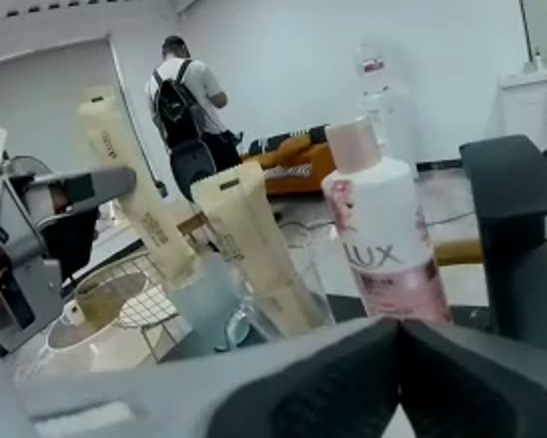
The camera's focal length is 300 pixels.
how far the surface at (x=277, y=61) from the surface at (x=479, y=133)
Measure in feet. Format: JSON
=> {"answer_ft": 7.7}
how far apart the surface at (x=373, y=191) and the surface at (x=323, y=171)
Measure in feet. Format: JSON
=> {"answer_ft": 8.8}
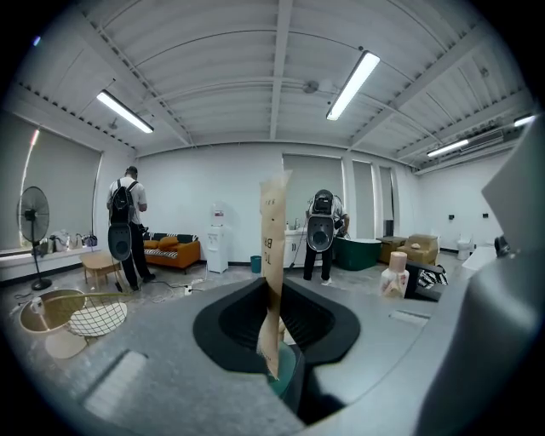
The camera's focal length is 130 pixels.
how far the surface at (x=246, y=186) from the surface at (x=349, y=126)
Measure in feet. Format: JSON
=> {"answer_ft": 8.4}
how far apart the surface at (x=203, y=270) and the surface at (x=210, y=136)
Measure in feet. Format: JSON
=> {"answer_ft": 9.5}
